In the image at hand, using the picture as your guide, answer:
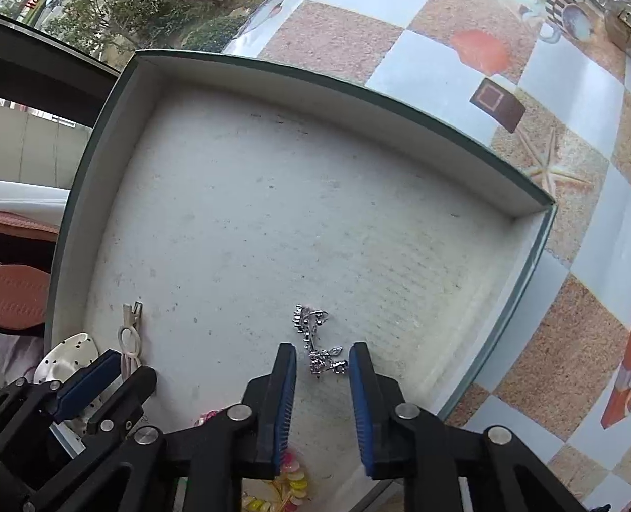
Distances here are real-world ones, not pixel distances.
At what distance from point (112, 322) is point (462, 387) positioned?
200mm

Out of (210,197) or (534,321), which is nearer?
(534,321)

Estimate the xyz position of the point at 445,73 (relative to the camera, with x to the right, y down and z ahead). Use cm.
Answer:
(6.2, -9.0, 12.1)

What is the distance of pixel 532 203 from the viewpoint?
87mm

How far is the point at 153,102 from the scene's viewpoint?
15.7 centimetres

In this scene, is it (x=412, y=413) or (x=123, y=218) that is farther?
(x=123, y=218)

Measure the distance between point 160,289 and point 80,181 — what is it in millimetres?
84

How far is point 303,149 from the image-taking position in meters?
0.14

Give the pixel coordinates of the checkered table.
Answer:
[580, 136]

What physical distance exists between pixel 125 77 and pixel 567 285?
0.828 feet

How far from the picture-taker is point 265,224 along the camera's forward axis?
139 mm

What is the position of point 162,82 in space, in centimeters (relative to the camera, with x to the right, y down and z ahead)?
(-9.3, -10.7, 15.0)

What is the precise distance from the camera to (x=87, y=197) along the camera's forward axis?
148 millimetres

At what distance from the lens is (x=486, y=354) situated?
0.282ft

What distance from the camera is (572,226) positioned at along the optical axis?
107 millimetres

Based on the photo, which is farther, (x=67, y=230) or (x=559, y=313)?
(x=67, y=230)

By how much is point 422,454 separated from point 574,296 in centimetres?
11.2

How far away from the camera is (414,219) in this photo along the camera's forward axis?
4.83 inches
